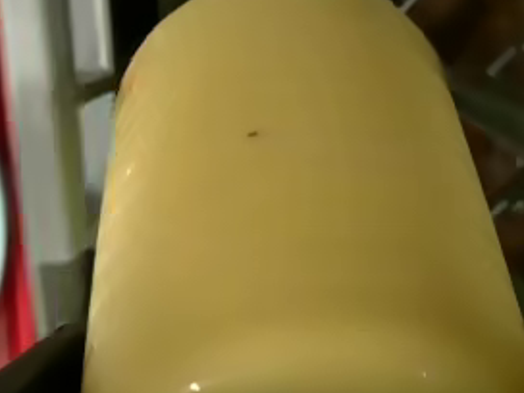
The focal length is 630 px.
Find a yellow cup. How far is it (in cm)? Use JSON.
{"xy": [307, 340], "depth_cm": 6.4}
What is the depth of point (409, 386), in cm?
6.4
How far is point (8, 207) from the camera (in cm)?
20.9
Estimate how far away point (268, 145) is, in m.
0.08
